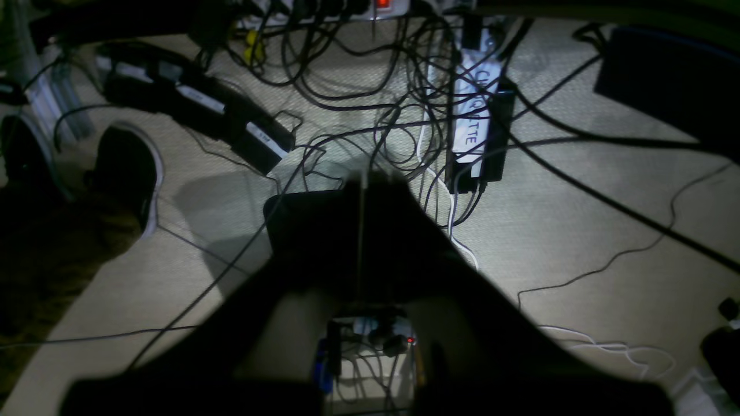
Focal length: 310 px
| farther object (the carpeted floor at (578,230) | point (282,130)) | the carpeted floor at (578,230) |
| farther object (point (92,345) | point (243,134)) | point (92,345) |
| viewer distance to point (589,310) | 89cm |
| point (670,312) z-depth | 88cm |
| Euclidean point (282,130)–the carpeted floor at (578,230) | 72cm |
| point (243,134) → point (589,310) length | 100cm |
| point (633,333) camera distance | 93cm |
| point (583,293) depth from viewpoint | 86cm |
